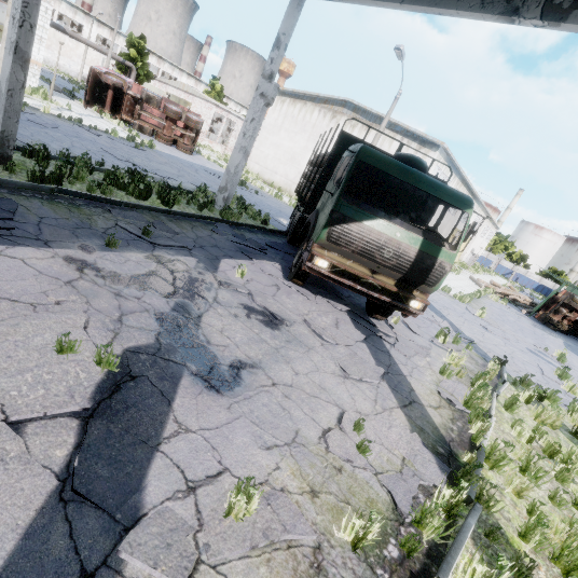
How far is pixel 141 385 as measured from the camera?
3.69 metres

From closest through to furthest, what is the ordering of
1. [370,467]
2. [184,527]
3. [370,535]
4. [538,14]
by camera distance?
[184,527]
[370,535]
[370,467]
[538,14]

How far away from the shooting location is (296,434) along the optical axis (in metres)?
4.12

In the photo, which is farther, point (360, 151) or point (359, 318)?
point (359, 318)

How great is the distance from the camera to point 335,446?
13.7 feet

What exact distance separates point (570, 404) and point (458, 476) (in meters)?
7.56

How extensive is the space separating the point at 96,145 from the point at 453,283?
2403cm

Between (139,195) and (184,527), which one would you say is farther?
(139,195)

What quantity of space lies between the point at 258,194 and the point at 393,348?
55.7ft

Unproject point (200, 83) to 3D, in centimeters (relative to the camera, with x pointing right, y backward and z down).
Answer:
(-1874, -7041, -4330)

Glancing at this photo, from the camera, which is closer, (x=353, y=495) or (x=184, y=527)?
(x=184, y=527)

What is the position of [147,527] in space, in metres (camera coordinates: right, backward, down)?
(-1.01, -2.48, 1.70)

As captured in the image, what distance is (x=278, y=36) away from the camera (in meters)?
11.4

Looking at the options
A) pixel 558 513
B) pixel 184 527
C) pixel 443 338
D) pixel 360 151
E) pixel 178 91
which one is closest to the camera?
pixel 184 527

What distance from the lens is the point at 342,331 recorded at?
7502 mm

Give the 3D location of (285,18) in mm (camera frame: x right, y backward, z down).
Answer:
(-134, -11237, -9049)

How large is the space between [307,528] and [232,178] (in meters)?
11.8

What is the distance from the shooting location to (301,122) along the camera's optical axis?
30222 millimetres

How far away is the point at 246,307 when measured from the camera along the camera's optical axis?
654 cm

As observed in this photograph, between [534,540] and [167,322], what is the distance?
520cm

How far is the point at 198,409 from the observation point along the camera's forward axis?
12.4ft

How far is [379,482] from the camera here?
4.04 m

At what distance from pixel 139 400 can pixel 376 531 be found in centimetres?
265
